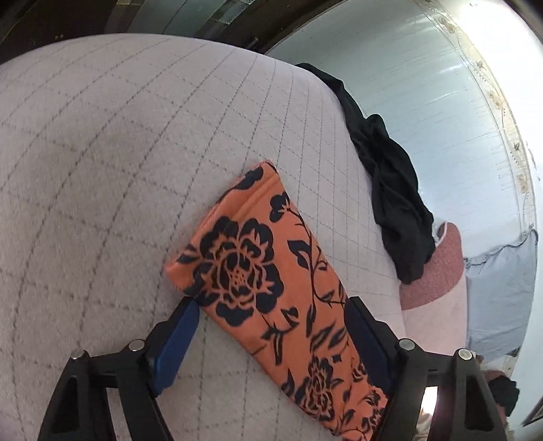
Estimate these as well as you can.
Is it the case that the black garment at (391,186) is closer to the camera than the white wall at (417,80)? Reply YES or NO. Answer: YES
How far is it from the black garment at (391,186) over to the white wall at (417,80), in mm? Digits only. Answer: 514
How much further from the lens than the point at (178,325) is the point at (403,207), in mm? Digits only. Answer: 300
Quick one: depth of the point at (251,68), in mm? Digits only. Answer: 245
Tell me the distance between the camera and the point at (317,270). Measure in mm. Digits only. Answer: 192
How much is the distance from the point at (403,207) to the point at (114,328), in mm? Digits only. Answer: 455
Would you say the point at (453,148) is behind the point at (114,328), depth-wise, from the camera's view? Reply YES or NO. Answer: YES
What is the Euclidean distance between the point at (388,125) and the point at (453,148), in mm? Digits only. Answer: 250
